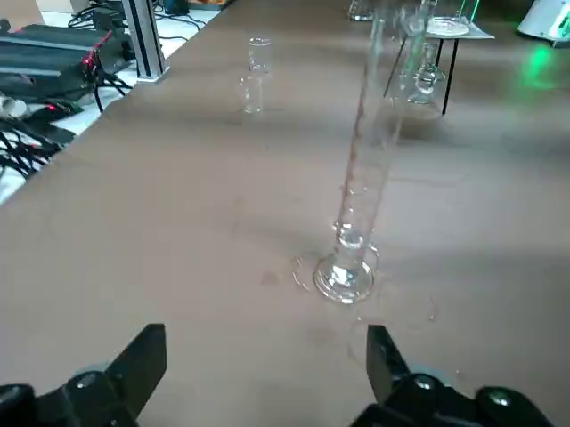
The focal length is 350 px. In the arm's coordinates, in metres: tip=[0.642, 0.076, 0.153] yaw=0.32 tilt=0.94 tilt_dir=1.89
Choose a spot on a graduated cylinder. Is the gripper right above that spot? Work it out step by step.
Graduated cylinder: pixel (352, 241)
Going straight down, the gripper lands at: (276, 423)
Offset right in the picture ≈ 0.062 m
Offset up in the picture ≈ 0.125 m
Picture right, in the arm's axes = (cos(yaw), sin(yaw)) = (cos(0.32), sin(0.32)) = (0.949, 0.315)
Picture up, in the arm's axes = (-sin(yaw), cos(yaw)) = (-0.315, 0.949)
Move = offset right * picture right + offset up * picture up = 0.062 * (0.949, 0.315) + 0.125 * (-0.315, 0.949) = (0.019, 0.138) m
Goal = tip + move = (0.642, 0.076) + (0.019, 0.138) = (0.661, 0.214) m
Distance to move = sqrt(0.019^2 + 0.138^2) = 0.139 m
Lined up (within 0.02 m)? 0.139 >= 0.02, so no
